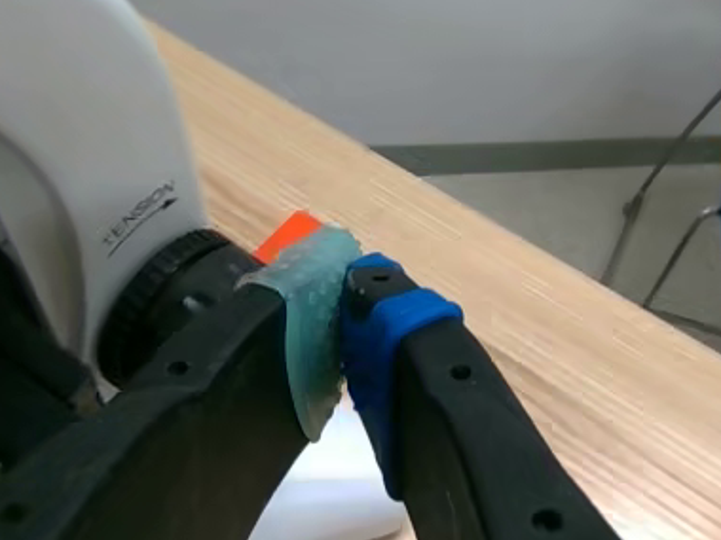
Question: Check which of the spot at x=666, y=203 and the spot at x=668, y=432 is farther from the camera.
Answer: It would be the spot at x=666, y=203.

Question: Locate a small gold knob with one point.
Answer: This photo doesn't show any small gold knob.

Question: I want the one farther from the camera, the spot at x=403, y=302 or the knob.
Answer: The knob is the more distant one.

